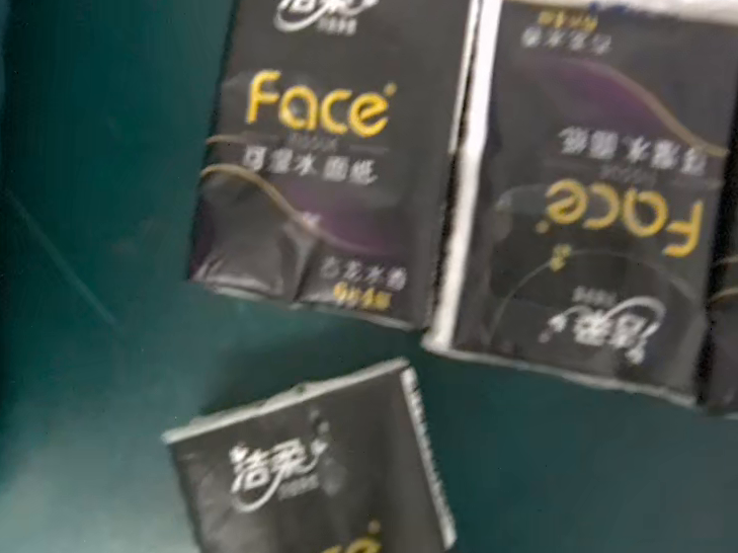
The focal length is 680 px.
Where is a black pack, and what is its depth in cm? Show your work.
Position in the image: (326, 169)
Endpoints: (214, 118), (451, 153)
Apparent span = sqrt((451 - 214)^2 + (153 - 118)^2) = 240 px
Real span ≈ 4.5 cm
Depth = focal length * real span / apparent span = 680 * 4.5 / 240 = 12.8 cm
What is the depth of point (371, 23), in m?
0.126
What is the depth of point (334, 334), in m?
0.146
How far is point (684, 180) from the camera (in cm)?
11.9
